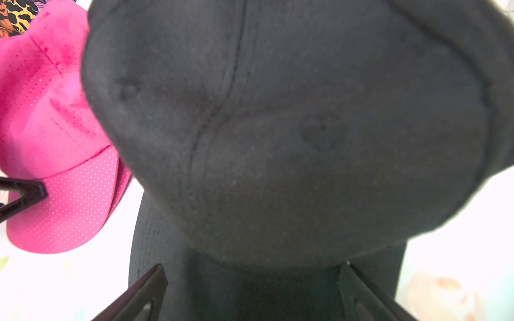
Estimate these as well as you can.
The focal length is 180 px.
Please say distance from gripper finger tip until the pink cap. I need it in centimeters. A rough figure will do.
Answer:
About 22 cm
